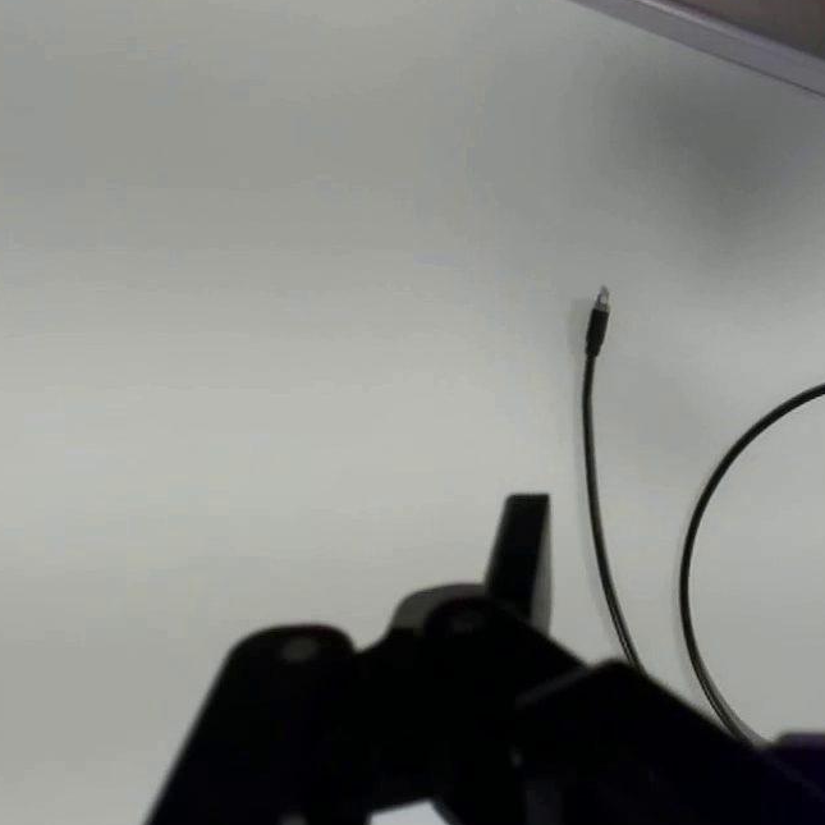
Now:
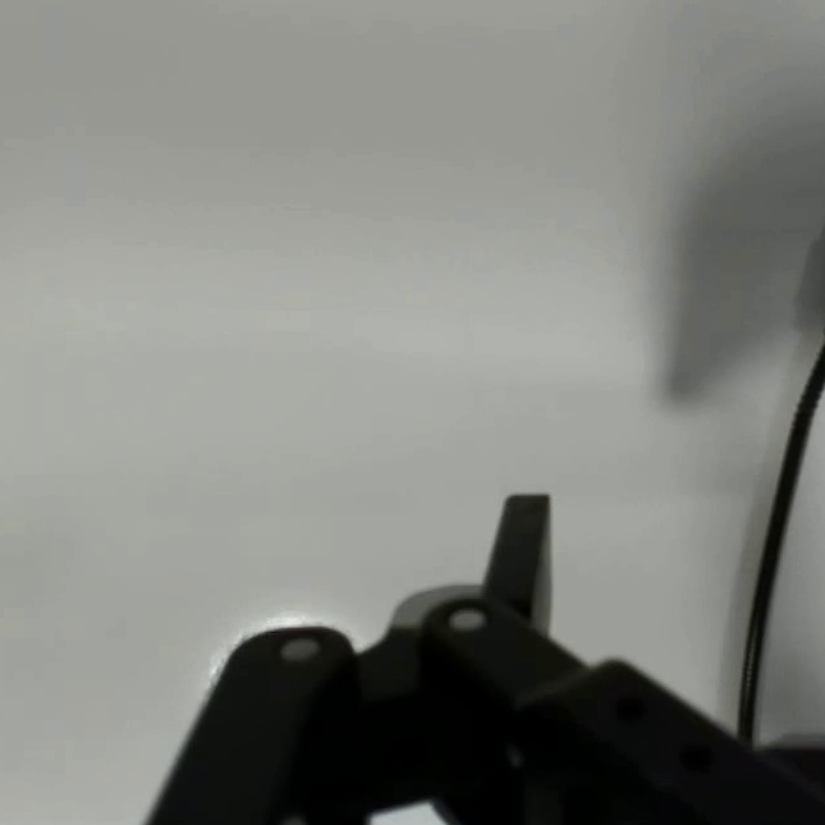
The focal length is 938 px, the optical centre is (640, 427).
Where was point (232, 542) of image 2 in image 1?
[311, 555]
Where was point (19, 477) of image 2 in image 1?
[172, 550]
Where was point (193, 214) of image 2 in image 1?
[259, 375]
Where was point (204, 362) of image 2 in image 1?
[278, 455]
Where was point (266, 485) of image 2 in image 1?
[326, 516]
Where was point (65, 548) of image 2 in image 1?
[207, 586]
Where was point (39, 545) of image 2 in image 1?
[189, 589]
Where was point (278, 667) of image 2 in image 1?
on the gripper
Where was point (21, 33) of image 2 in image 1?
[145, 300]
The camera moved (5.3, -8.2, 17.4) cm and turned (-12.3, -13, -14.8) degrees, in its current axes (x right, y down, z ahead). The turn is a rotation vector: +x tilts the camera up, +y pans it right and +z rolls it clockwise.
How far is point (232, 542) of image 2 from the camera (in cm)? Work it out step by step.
In image 1: (311, 555)
Lens distortion: small
With the camera's turn undone = (311, 555) rotated by (12.3, 13, 14.8) degrees = (539, 295)
Parallax in x = 539 - 232 = 307 px
Pixels from centre = 539 - 640 = -101 px
Depth = (focal length · move right - pixels from centre · move ahead) / parallax = (938 · 5.3 - (-101) · 17.4) / 307 = (4971.4 - (-1757.4)) / 307 = 6728.8 / 307 = 21.9 cm
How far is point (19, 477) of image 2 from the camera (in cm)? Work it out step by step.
In image 1: (172, 550)
Lens distortion: small
With the camera's turn undone = (172, 550) rotated by (12.3, 13, 14.8) degrees = (421, 259)
Parallax in x = 421 - 19 = 402 px
Pixels from centre = 421 - 640 = -219 px
Depth = (focal length · move right - pixels from centre · move ahead) / parallax = (938 · 5.3 - (-219) · 17.4) / 402 = (4971.4 - (-3810.6)) / 402 = 8782 / 402 = 21.8 cm
